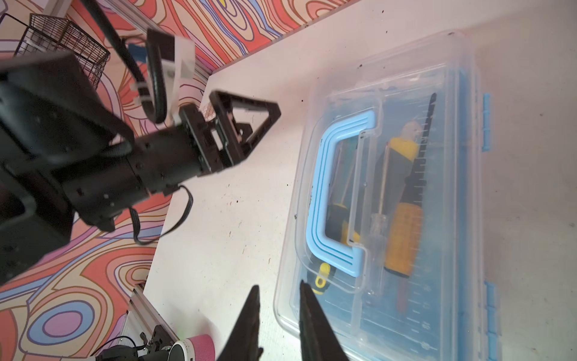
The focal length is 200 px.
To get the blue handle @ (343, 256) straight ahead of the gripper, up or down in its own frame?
The gripper should go down.
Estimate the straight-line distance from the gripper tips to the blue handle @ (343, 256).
I estimate 8.9 centimeters.
